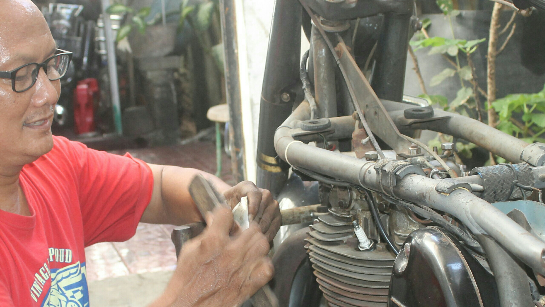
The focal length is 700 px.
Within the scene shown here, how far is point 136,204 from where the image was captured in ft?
6.41

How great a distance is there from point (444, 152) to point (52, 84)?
2.82ft

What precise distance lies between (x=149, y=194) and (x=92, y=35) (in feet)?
22.1

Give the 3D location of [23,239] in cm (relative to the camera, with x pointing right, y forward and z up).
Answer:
(-53, 148, -18)

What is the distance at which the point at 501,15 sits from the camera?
323cm

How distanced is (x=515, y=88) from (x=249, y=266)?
2.63 m

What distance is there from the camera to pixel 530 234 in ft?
3.27

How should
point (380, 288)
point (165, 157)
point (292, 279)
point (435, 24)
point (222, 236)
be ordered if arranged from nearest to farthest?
point (222, 236), point (380, 288), point (292, 279), point (435, 24), point (165, 157)

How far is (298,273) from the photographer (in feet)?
6.09

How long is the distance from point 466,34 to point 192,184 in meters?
2.30

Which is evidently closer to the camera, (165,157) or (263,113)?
(263,113)

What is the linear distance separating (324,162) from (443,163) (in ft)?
0.84

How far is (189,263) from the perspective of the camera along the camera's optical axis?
1236mm

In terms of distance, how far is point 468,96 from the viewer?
3239mm

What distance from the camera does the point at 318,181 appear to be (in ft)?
6.22

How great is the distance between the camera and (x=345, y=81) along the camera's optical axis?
1.74 meters

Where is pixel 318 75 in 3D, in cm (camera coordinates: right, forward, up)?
(12, 180, 20)

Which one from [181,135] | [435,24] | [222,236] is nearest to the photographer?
[222,236]

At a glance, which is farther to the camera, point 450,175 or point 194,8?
point 194,8

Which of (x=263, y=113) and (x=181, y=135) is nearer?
(x=263, y=113)

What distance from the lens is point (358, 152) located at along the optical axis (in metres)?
1.59

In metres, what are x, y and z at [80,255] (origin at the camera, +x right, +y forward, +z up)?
(-0.48, 1.74, -0.25)

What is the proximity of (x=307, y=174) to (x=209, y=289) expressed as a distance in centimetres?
48
